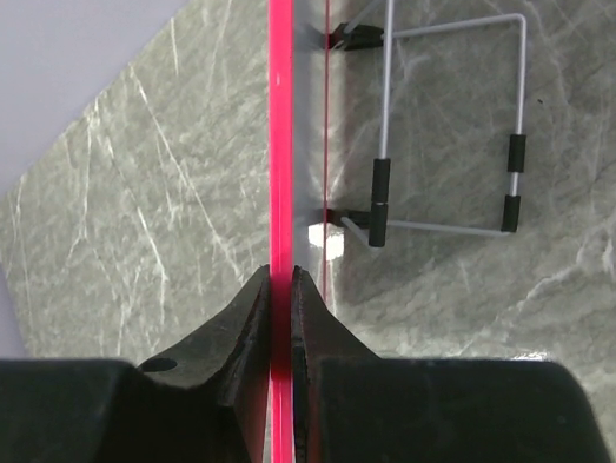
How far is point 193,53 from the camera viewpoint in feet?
1.633

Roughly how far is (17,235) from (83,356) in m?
0.265

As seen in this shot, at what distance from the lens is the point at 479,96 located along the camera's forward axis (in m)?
0.337

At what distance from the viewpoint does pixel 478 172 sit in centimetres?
34.5

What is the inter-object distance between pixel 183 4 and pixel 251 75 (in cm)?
13.1

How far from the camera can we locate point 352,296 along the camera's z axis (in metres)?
0.422

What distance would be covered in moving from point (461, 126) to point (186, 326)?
39.3 cm

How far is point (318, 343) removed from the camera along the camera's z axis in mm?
88

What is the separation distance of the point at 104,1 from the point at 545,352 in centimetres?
50.9

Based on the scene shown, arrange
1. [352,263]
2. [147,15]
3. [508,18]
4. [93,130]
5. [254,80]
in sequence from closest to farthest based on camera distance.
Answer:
1. [508,18]
2. [352,263]
3. [254,80]
4. [147,15]
5. [93,130]

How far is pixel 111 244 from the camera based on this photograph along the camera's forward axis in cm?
63.8

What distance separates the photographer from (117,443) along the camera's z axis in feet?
0.102

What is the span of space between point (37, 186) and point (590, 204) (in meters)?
0.769

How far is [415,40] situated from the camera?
358 mm

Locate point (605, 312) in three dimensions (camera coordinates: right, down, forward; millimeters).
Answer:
(199, 54, 310)

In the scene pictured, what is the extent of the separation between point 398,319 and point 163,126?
350mm

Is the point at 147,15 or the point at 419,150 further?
the point at 147,15

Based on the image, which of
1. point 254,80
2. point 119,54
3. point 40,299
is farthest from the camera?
point 40,299

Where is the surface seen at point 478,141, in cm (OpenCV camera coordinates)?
(12.6, -6.6, 34.2)

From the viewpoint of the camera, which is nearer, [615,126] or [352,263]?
[615,126]

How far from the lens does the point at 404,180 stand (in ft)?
1.244

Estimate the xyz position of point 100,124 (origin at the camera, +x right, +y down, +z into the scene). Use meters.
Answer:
(-0.281, -0.145, 0.616)

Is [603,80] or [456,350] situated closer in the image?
[603,80]
